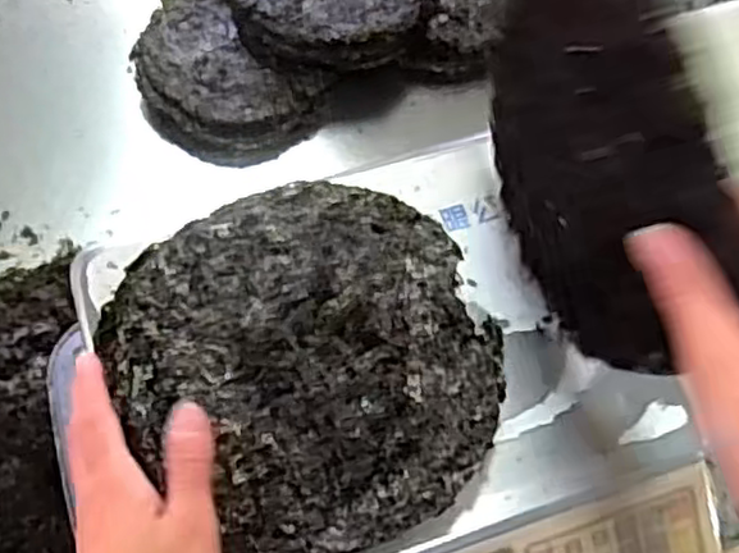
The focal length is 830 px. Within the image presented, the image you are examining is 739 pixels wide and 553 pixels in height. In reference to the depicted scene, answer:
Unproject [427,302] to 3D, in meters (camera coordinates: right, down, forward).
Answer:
(0.032, 0.014, 0.470)

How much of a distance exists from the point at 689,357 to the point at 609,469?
152mm

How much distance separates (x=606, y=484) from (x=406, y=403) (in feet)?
0.426

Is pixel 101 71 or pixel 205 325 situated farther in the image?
pixel 101 71

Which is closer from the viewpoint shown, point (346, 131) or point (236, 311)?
point (236, 311)

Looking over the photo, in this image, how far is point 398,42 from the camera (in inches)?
32.81

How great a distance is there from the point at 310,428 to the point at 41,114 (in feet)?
1.961

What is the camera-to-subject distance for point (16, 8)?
2.995 feet

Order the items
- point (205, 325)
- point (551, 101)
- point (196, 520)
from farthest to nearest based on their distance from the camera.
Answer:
point (205, 325)
point (551, 101)
point (196, 520)

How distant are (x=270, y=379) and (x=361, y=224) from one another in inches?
4.22

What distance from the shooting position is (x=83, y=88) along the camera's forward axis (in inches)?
34.30

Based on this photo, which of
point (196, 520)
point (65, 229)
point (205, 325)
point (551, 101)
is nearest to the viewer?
point (196, 520)

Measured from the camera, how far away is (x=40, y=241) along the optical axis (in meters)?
0.804

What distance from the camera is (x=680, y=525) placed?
0.517 meters

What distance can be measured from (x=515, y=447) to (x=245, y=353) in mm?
159

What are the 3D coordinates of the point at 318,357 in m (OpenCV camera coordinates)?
(-0.028, 0.043, 0.447)

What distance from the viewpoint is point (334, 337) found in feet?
1.485

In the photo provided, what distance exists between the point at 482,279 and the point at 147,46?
51.6cm

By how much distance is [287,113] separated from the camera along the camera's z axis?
32.85 inches

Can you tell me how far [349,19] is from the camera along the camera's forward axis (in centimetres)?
82.2

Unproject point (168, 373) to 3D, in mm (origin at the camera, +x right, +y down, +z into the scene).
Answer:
(-108, 52, 444)

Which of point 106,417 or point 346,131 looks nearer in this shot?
point 106,417

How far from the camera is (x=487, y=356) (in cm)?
46.3
